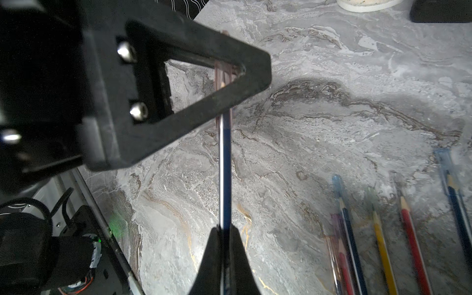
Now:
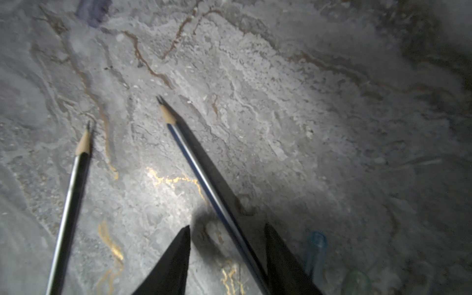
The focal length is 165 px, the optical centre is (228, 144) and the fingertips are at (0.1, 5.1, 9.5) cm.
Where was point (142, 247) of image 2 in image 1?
[259, 209]
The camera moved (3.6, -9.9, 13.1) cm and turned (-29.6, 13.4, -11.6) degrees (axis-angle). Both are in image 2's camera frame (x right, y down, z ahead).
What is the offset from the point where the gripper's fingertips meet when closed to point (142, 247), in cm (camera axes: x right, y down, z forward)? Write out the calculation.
Match in image 1: (259, 209)
Lens distortion: small
Without the rotation = (259, 209) rotated by (29.6, -13.4, 11.6) degrees = (214, 121)
Shift in y = 121 - 247 = -126 px
Pixels from centre = 121 - 144 = -23 px
Depth = (focal length * move down - pixels from centre * move ahead) / shift = (165 * (-9.9) - (-23) * 13.1) / (-126) = (-1633.5 - (-301.3)) / (-126) = -1332.2 / (-126) = 10.6 cm
Right of the camera: about -5.5 cm
Down from the camera: about 6.2 cm
From the fingertips = (right, down, depth) - fingertips = (-5.5, 6.2, 10.6) - (0.1, 5.1, 9.5) = (-5.6, 1.1, 1.1) cm
Would closing now pinch that exact spot? no
